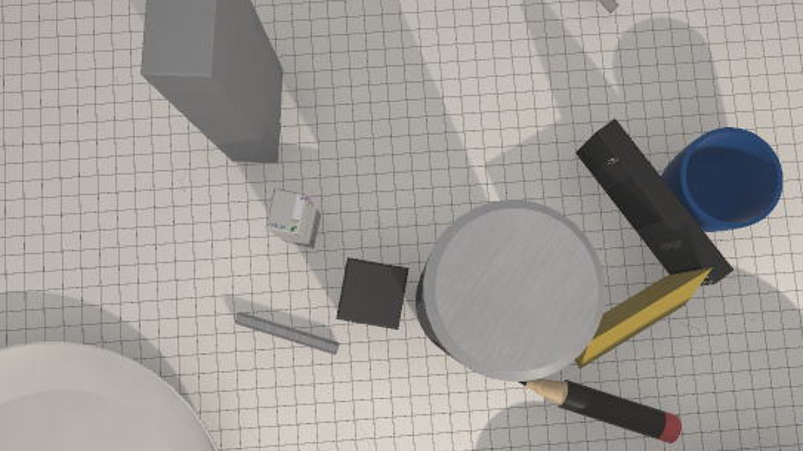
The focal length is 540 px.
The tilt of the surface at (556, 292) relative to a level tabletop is 0 degrees.
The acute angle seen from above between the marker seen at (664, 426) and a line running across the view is 18 degrees.
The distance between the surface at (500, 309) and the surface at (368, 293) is 10.4 cm.
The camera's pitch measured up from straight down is 10 degrees.
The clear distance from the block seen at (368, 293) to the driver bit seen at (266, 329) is 1.3 cm.
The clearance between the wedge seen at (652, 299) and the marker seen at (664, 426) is 1.0 cm.
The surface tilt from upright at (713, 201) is 90 degrees.
